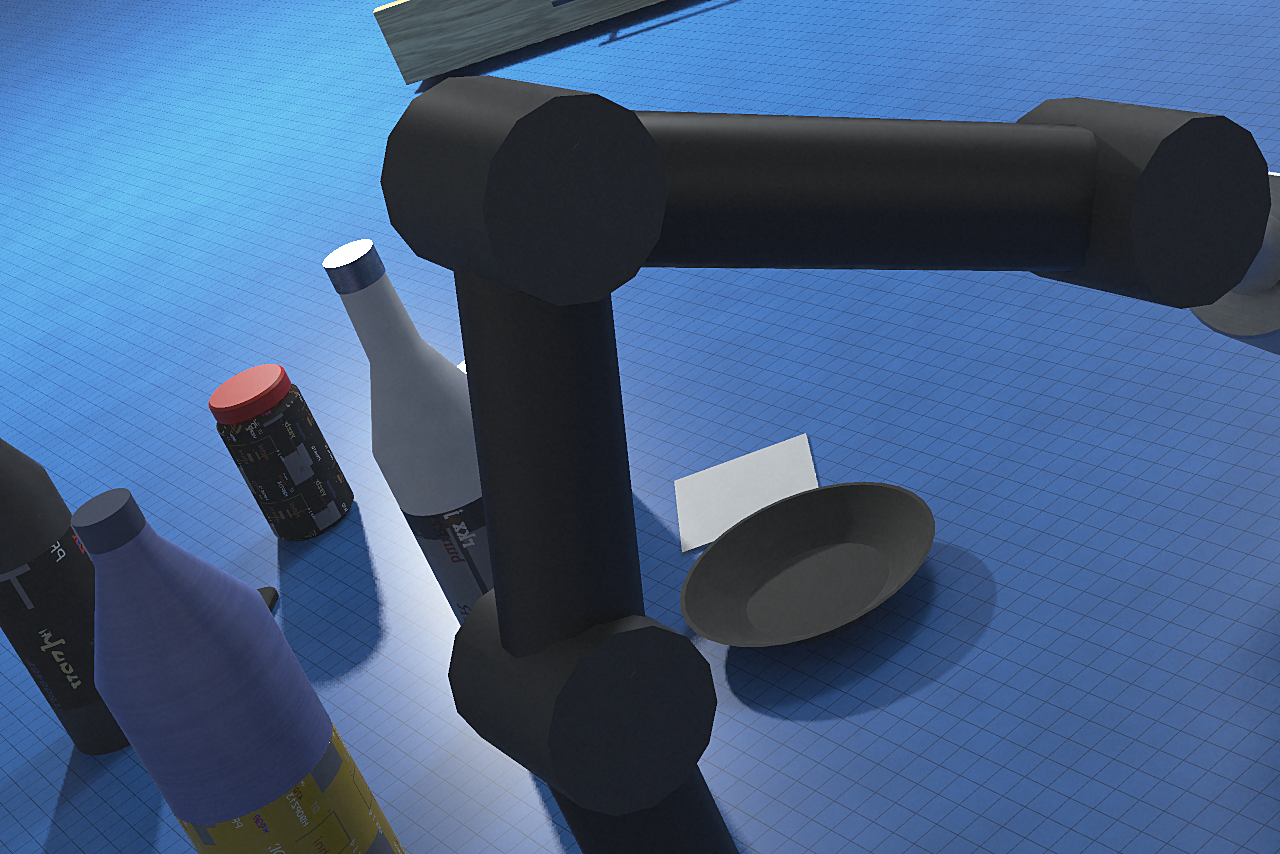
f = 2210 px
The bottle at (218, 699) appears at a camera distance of 1.0 metres.
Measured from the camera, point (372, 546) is 1.6 metres away.
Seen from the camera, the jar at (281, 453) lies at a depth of 1.6 metres.
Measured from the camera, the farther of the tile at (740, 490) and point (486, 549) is the tile at (740, 490).
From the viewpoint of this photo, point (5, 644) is 1.7 metres away.
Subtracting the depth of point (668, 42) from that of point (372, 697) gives -0.9 metres.
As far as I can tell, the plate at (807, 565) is 1.3 metres from the camera.
